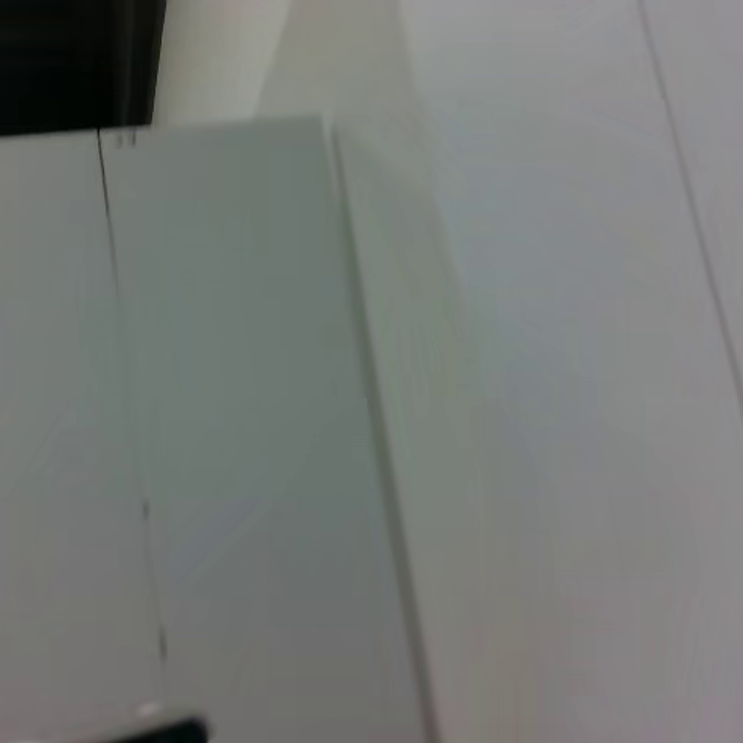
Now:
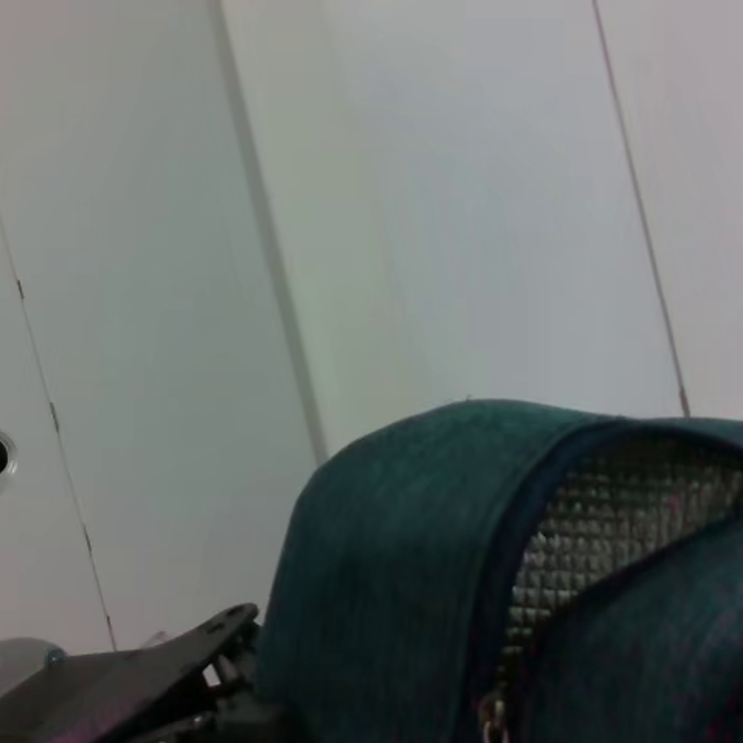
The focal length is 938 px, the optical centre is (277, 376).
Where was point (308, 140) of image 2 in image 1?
[434, 412]
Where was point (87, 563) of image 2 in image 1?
out of view
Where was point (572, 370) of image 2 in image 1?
[703, 688]
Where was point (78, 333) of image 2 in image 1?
[193, 571]
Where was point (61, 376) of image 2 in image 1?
[170, 613]
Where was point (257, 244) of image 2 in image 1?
[375, 501]
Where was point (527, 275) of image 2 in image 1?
[656, 581]
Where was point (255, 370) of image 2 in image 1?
[362, 628]
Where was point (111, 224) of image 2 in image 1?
[237, 469]
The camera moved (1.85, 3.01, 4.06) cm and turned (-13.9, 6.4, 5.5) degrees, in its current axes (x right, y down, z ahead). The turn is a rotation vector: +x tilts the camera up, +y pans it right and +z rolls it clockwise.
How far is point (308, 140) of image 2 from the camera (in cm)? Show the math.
In image 1: (434, 412)
Lens distortion: small
With the camera's turn undone = (434, 412) rotated by (13.9, -6.4, -5.5) degrees = (321, 172)
Shift in y = 172 - 140 = 32 px
Pixels from centre = 172 - 376 = -204 px
Depth = (focal length × move down - pixels from centre × move ahead) / shift = (938 × 3.01 - (-204) × 4.06) / 32 = (2823.38 - (-828.24)) / 32 = 3651.62 / 32 = 114.1 cm
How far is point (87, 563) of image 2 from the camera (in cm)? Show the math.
In image 1: out of view, so can't triangulate
Depth by eye ≈ 142.2 cm
